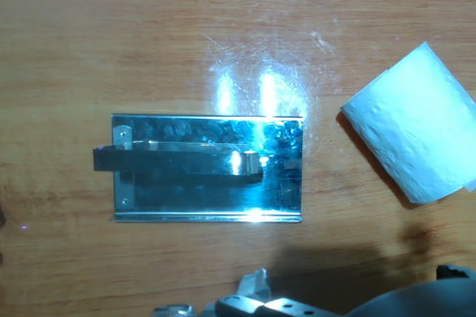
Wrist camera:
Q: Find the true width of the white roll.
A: 11.6 cm
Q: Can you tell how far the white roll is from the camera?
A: 33.9 cm
